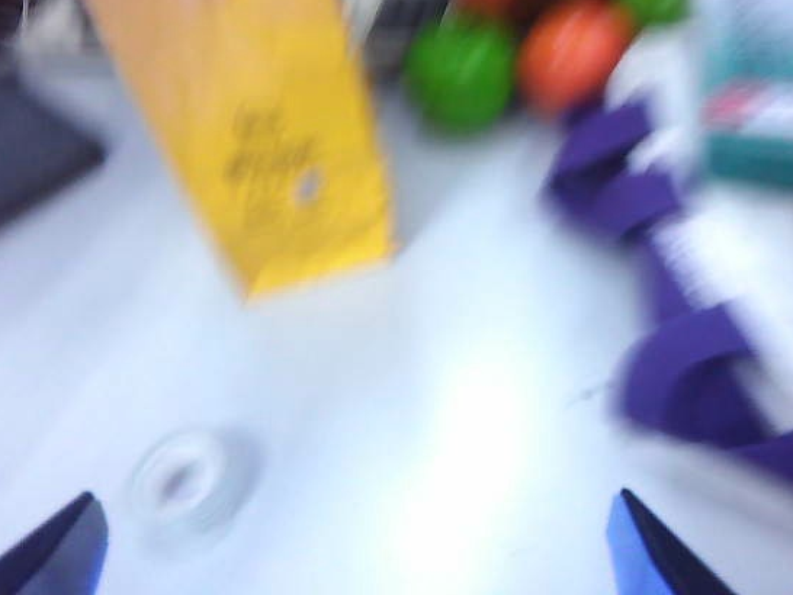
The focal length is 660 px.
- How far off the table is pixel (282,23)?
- 16.4 cm.
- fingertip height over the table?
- 19.0 cm.
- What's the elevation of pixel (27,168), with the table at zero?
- 2.4 cm.
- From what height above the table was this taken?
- 28.2 cm.
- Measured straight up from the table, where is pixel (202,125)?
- 12.7 cm.
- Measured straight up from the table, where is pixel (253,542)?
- 0.0 cm.
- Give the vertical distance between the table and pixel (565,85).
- 4.5 cm.
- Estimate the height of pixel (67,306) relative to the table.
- 0.0 cm.
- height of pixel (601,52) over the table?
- 6.2 cm.
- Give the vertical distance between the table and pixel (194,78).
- 15.0 cm.
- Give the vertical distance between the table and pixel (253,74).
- 14.5 cm.
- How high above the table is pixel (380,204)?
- 4.9 cm.
